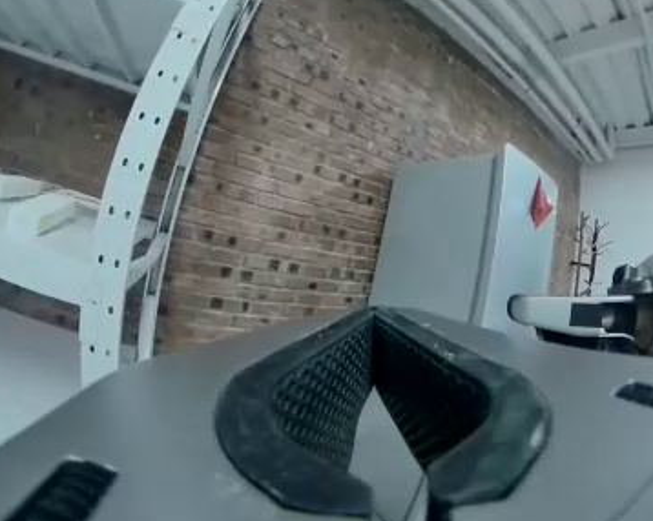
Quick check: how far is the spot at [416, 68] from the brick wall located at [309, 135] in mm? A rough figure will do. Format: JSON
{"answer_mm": 795}
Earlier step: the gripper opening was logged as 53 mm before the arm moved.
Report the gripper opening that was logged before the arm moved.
53 mm
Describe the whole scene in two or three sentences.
The view is tilted and looks past a pair of dark, textured gripper fingers over a plain grey surface. Behind them are a brown brick wall, a white metal frame with holes along its upright, and a tall pale cabinet-like object with a red diamond-shaped item on its side. A white ceiling with pipes or beams runs overhead, and part of a black-and-white device shows at the right.
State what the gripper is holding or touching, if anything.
The gripper doesn't appear to be holding anything.
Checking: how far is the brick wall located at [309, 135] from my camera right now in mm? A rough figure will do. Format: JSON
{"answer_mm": 1047}
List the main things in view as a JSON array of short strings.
["black gripper fingers", "grey surface", "brick wall", "white metal rack", "pale cabinet-like object", "red diamond-shaped item", "black-and-white device", "dark branch-like object", "white ceiling", "ceiling pipes or beams"]
